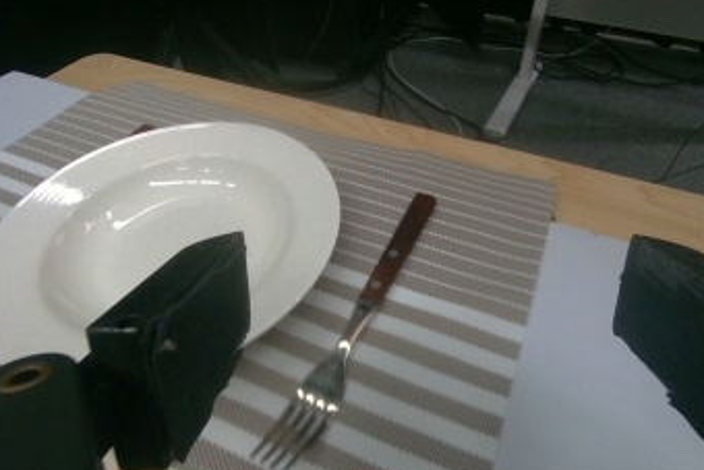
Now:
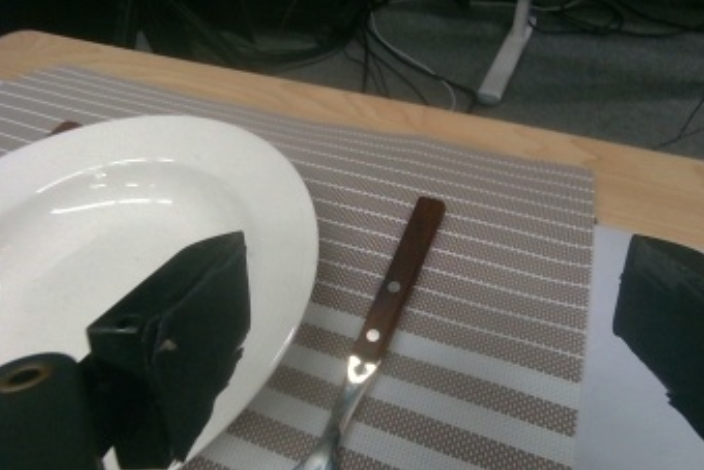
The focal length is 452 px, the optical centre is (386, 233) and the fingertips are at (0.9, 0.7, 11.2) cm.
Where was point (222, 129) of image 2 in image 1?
[272, 135]
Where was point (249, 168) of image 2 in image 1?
[292, 165]
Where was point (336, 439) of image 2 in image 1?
[344, 353]
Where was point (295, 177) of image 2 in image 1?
[326, 173]
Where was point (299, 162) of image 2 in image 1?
[326, 164]
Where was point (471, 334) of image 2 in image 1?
[448, 290]
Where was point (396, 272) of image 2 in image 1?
[395, 244]
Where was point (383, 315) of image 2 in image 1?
[384, 272]
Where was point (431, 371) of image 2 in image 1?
[416, 312]
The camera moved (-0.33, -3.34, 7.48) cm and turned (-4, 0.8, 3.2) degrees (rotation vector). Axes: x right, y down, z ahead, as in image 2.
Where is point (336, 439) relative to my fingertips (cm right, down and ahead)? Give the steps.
Same point in image 1: (344, 353)
Lens distortion: small
Without the rotation = (344, 353) rotated by (4, -0.8, -3.2) degrees = (344, 322)
Shift in y = 322 − 439 = -117 px
Pixels from centre = 322 − 233 = 89 px
Depth = (focal length × move down − pixels from centre × move ahead) / shift = (452 × (-3.34) − 89 × 7.48) / (-117) = (-1509.68 − 665.72) / (-117) = -2175.4 / (-117) = 18.6 cm
Right of the camera = (x − centre x) × depth / focal length = (336 − 386) × 18.6 / 452 = -2.1 cm
Down from the camera = (y − centre y) × depth / focal length = (439 − 233) × 18.6 / 452 = 8.5 cm
Offset = (right, down, depth) − fingertips = (-2.1, 8.5, 18.6) − (0.9, 0.7, 11.2) = (-3.0, 7.8, 7.4) cm
Between the fingers? no
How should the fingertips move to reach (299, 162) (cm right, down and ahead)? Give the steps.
Same point in image 1: (326, 164)
Lens distortion: small
Without the rotation = (326, 164) rotated by (4, -0.8, -3.2) degrees = (314, 135)
Shift in y = 135 − 162 = -27 px
Pixels from centre = 135 − 233 = -98 px
Depth = (focal length × move down − pixels from centre × move ahead) / shift = (452 × (-3.34) − (-98) × 7.48) / (-27) = (-1509.68 − (-733.04)) / (-27) = -776.64 / (-27) = 28.8 cm
Right of the camera = (x − centre x) × depth / focal length = (299 − 386) × 28.8 / 452 = -5.5 cm
Down from the camera = (y − centre y) × depth / focal length = (162 − 233) × 28.8 / 452 = -4.5 cm
Offset = (right, down, depth) − fingertips = (-5.5, -4.5, 28.8) − (0.9, 0.7, 11.2) = (-6.4, -5.2, 17.6) cm
Between the fingers? no
